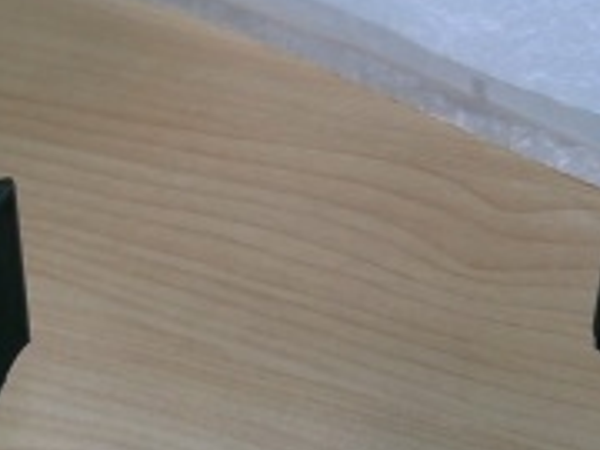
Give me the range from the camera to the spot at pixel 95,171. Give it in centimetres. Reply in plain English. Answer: The distance from the camera to the spot at pixel 95,171 is 23.8cm.
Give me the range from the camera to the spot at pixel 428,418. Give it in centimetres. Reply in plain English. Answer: The distance from the camera to the spot at pixel 428,418 is 16.5cm.
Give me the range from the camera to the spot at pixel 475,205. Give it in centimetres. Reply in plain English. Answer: The distance from the camera to the spot at pixel 475,205 is 21.4cm.
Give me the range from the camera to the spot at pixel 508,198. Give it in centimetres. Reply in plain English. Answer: The distance from the camera to the spot at pixel 508,198 is 21.4cm.
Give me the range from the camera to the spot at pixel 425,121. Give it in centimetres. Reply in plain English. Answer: The distance from the camera to the spot at pixel 425,121 is 24.5cm.
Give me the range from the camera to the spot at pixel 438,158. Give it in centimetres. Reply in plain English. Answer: The distance from the camera to the spot at pixel 438,158 is 23.0cm.
